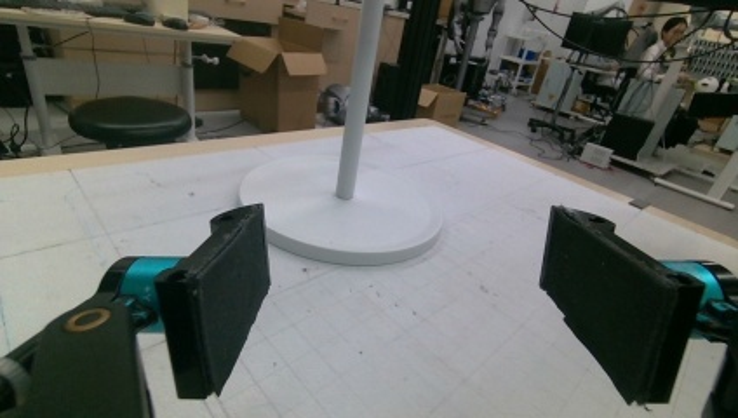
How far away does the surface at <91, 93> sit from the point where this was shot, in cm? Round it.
165 centimetres

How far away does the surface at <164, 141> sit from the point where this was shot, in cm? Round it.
111 centimetres

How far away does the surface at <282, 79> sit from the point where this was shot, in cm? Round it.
219 centimetres

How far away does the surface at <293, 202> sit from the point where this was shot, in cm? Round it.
36 centimetres

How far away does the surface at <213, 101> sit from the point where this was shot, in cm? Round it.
260 centimetres

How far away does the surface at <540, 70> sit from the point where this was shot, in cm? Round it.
437 centimetres

